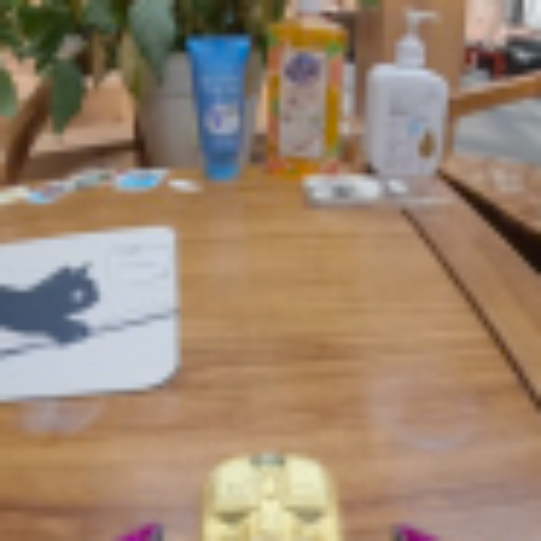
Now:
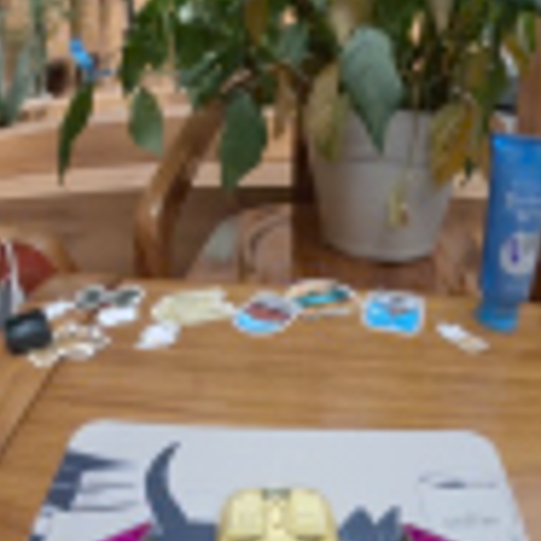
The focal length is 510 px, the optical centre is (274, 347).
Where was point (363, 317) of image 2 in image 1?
[117, 185]
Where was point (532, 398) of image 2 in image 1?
[224, 210]
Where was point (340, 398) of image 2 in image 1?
[80, 223]
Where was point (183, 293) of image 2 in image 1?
[1, 192]
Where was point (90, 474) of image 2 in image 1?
out of view
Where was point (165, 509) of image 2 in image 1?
out of view
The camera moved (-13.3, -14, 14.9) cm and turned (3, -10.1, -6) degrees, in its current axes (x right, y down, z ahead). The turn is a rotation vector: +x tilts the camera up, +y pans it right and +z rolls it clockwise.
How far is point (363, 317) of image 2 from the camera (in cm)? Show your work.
Same point in image 1: (117, 185)
Lens distortion: too large to triangulate
Depth by eye ≈ 41.3 cm
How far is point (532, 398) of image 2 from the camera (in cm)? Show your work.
Same point in image 1: (224, 210)
Lens distortion: too large to triangulate
Depth by eye ≈ 32.5 cm
